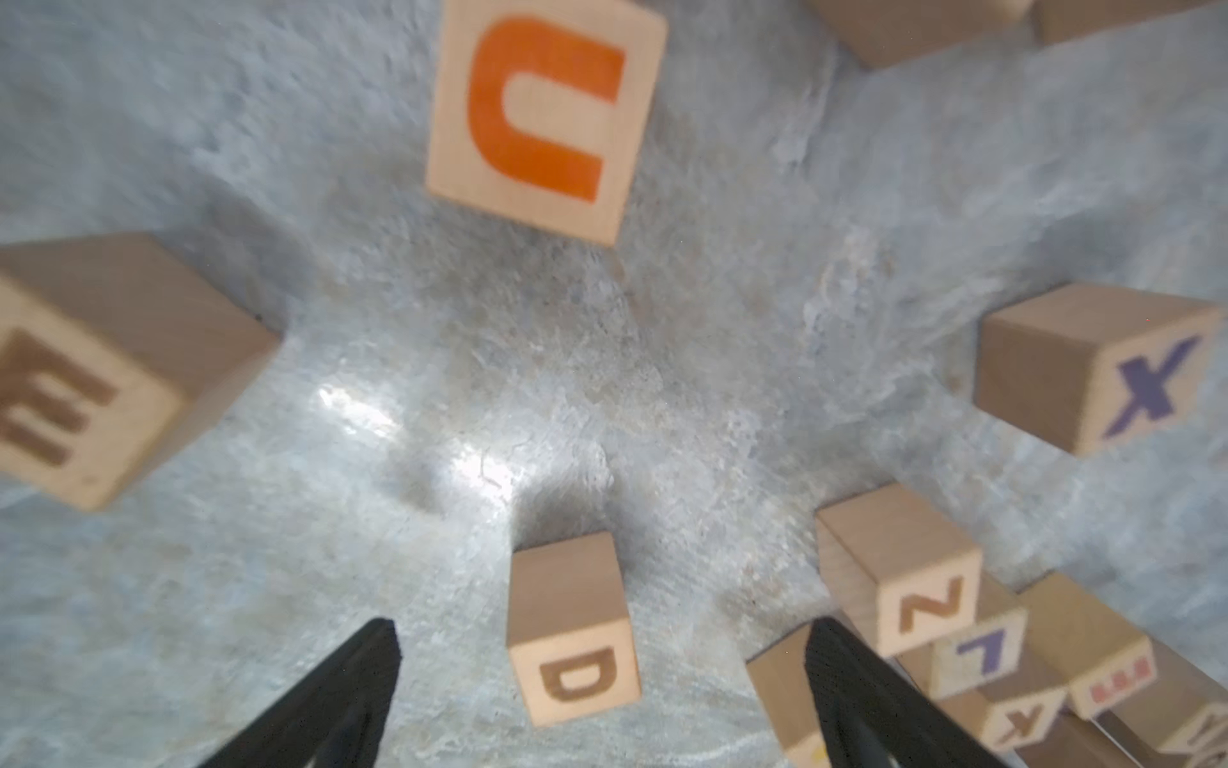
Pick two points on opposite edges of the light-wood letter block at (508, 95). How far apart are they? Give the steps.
True span ≈ 2.9 cm
Endpoints: (436, 78), (643, 129)
Apparent span = √((643 - 436)² + (129 - 78)²) = 213 px
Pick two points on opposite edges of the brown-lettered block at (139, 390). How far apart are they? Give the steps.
True span ≈ 4.3 cm
Endpoints: (139, 233), (139, 478)
Apparent span = 478 - 233 = 245 px
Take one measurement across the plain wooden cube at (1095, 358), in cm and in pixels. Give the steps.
True span ≈ 4.1 cm
Endpoints: (1080, 454), (1107, 286)
Apparent span = √((1107 - 1080)² + (454 - 286)²) = 170 px
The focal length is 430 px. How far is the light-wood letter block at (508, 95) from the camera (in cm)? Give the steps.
Distance from the camera = focal length · true span / apparent span = 430 · 2.9 / 213 = 5.9 cm
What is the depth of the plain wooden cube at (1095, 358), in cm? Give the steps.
Distance from the camera = focal length · true span / apparent span = 430 · 4.1 / 170 = 10.4 cm
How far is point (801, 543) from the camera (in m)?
0.143
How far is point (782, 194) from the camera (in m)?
0.100
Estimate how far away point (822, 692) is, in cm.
8.8
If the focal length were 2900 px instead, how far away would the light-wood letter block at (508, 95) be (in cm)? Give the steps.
Distance from the camera = focal length · true span / apparent span = 2900 · 2.9 / 213 = 39.5 cm
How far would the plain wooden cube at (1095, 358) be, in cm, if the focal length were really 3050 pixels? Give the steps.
Distance from the camera = focal length · true span / apparent span = 3050 · 4.1 / 170 = 73.6 cm
